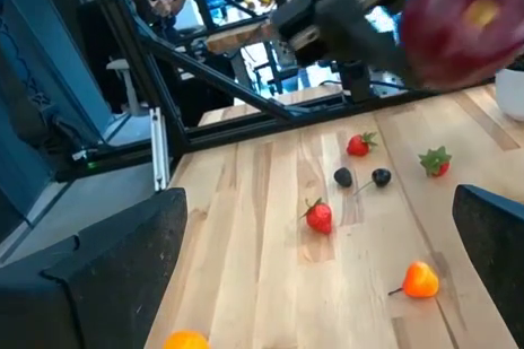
Q: Compute the lateral displacement of the dark fruit at (343,175) from the center of the fingertips. Reply in plain English.
A: Estimate: 5.6cm right.
Q: What's the depth of the dark fruit at (343,175) in this frame? Reply in plain English.
A: Estimated at 50.6cm.
